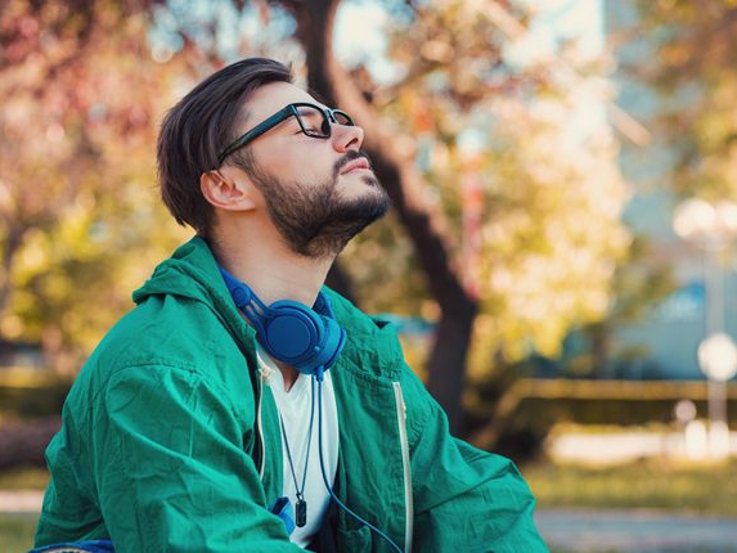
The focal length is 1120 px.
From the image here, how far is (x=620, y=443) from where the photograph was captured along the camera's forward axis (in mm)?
21323

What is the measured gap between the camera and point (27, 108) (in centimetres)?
1072

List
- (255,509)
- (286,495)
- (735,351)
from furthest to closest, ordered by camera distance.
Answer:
(735,351)
(286,495)
(255,509)

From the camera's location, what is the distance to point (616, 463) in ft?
54.7

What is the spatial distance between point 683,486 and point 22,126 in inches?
310

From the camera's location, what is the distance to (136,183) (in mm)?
19121

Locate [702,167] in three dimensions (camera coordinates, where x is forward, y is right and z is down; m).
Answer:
(14.43, 4.33, -1.41)

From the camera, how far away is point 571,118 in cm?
1733

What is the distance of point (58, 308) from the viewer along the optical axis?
2192 centimetres

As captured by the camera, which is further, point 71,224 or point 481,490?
point 71,224

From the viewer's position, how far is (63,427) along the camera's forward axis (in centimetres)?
210

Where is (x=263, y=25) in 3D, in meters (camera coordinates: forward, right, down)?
(8.20, -0.77, -1.84)

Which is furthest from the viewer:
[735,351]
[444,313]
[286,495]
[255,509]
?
[735,351]

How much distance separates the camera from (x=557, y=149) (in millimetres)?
17802

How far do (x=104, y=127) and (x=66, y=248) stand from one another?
38.6ft

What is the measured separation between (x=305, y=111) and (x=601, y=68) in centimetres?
993

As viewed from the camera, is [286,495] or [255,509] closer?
[255,509]

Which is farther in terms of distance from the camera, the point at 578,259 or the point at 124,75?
the point at 578,259

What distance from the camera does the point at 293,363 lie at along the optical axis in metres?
2.28

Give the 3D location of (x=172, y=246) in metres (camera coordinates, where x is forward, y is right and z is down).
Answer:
(20.73, -3.61, -0.56)

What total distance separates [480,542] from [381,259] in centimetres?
1525

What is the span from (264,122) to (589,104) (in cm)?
1058

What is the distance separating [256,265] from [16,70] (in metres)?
6.55
